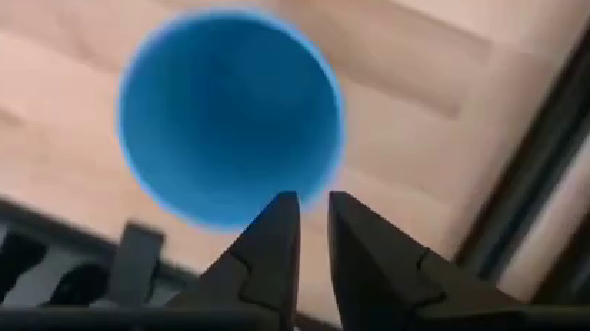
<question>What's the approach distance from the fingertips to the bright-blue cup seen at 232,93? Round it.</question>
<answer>About 14 centimeters along the axis.</answer>
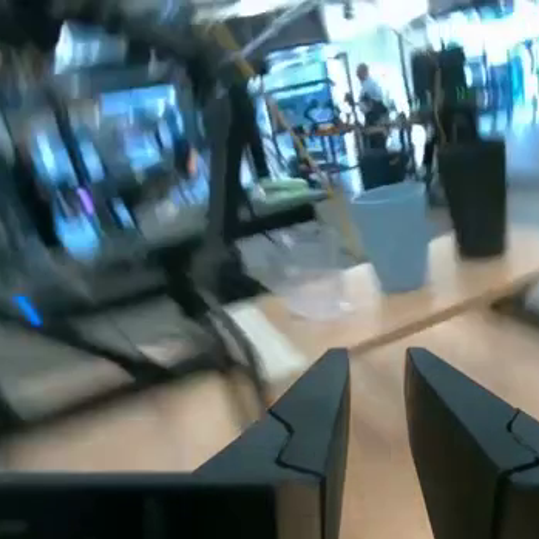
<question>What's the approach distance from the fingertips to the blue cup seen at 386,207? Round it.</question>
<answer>About 40 centimeters along the axis.</answer>
